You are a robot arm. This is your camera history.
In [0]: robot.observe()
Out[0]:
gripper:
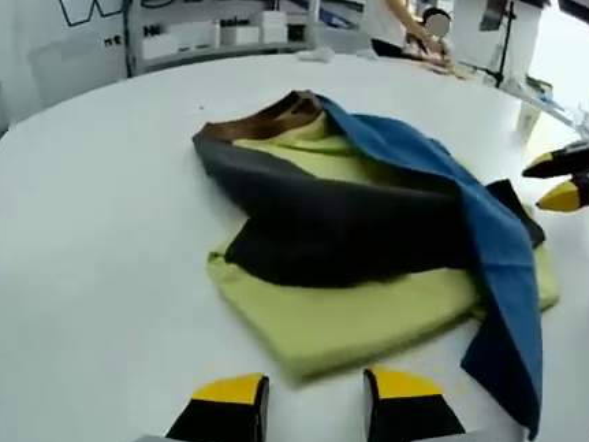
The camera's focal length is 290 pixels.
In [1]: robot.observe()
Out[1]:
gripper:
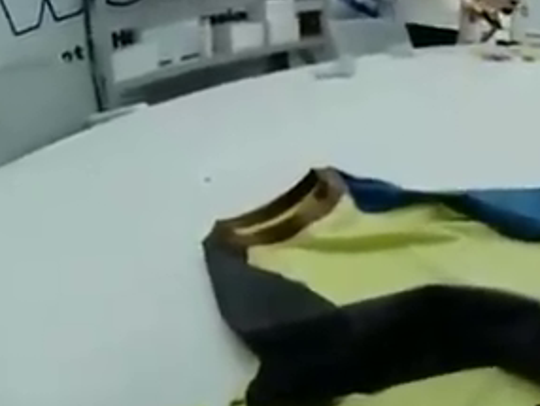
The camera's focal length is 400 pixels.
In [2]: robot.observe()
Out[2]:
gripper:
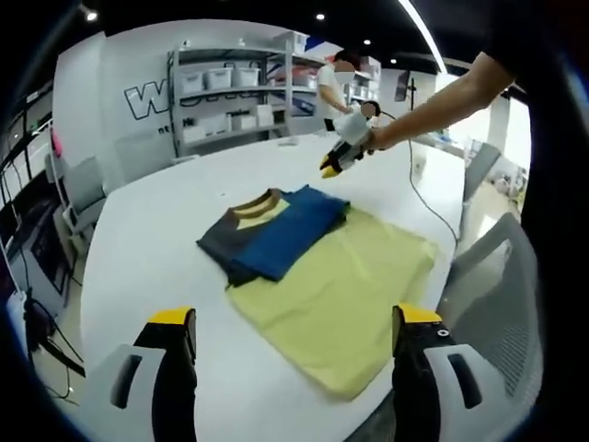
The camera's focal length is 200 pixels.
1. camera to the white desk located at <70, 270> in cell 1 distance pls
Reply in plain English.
The camera sees the white desk located at <70, 270> in cell 1 at a depth of 41.1 centimeters.
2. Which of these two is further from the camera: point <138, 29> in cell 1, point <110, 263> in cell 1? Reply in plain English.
Of point <138, 29> in cell 1 and point <110, 263> in cell 1, the one farther from the camera is point <138, 29> in cell 1.
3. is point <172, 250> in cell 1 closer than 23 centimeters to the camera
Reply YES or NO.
NO.
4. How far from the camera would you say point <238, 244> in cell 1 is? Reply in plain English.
The camera sees point <238, 244> in cell 1 at a depth of 38.6 centimeters.
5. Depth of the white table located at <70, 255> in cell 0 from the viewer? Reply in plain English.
From the lens, the white table located at <70, 255> in cell 0 is about 17.5 centimeters away.
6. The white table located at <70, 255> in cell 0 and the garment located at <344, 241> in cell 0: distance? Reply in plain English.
The distance from the white table located at <70, 255> in cell 0 to the garment located at <344, 241> in cell 0 is 20.3 centimeters.
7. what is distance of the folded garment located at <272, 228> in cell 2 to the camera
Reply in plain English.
The range from the camera to the folded garment located at <272, 228> in cell 2 is 39.6 centimeters.
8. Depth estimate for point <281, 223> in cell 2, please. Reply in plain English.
Relative to the camera, point <281, 223> in cell 2 sits at a depth of 41.0 centimeters.
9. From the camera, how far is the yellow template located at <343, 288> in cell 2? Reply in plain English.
The yellow template located at <343, 288> in cell 2 lies at roughly 28.0 centimeters from the camera.
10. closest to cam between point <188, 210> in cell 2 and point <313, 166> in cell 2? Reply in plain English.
Looking at point <188, 210> in cell 2 and point <313, 166> in cell 2, the camera sits closer to point <188, 210> in cell 2.
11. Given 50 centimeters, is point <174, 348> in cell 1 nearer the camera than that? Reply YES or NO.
YES.
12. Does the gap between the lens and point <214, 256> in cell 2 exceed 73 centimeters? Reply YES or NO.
NO.
